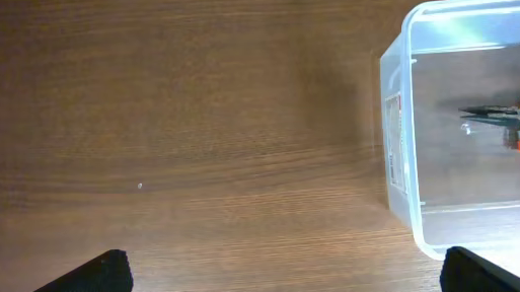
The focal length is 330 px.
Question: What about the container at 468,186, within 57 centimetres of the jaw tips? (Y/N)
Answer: Y

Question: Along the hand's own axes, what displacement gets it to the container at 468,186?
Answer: 18.2 centimetres right; 10.7 centimetres down; 21.2 centimetres forward

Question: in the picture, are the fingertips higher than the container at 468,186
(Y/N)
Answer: N

